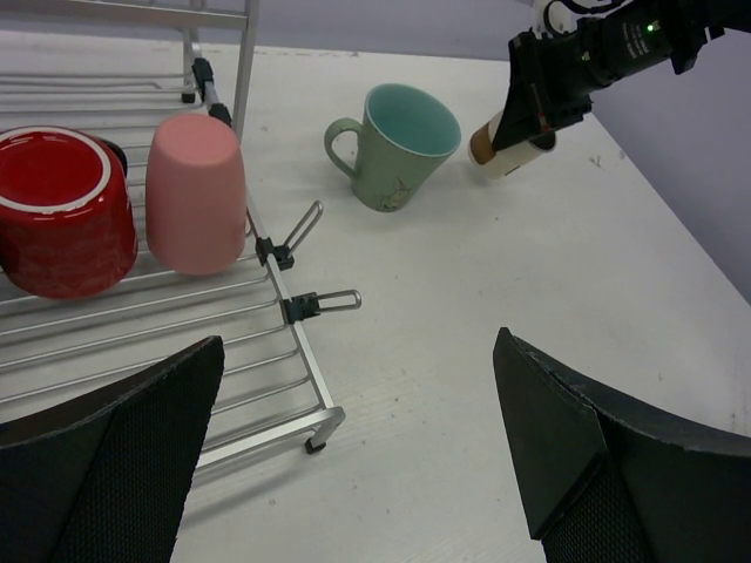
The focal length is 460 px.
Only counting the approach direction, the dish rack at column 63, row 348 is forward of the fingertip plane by 115 mm.
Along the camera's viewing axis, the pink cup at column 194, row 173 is 291 mm out.
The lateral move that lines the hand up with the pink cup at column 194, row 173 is 111 mm left.
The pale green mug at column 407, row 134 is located 424 mm from the end effector's fingertips.
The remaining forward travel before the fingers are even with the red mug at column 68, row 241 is 124 mm.
